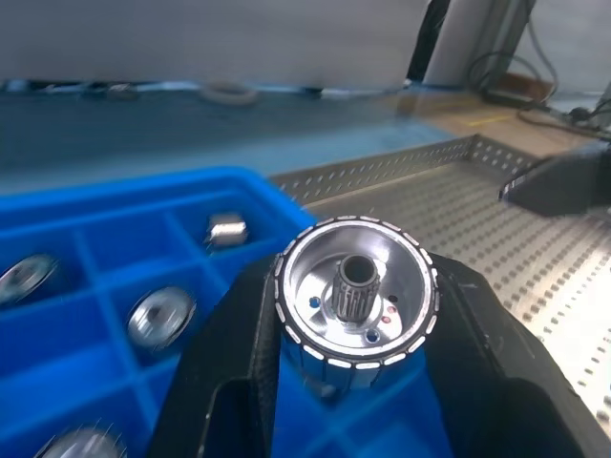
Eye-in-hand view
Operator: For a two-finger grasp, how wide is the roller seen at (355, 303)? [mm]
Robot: About 34 millimetres, judging by the image.
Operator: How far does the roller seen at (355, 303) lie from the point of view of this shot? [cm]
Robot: The depth is 8.0 centimetres.
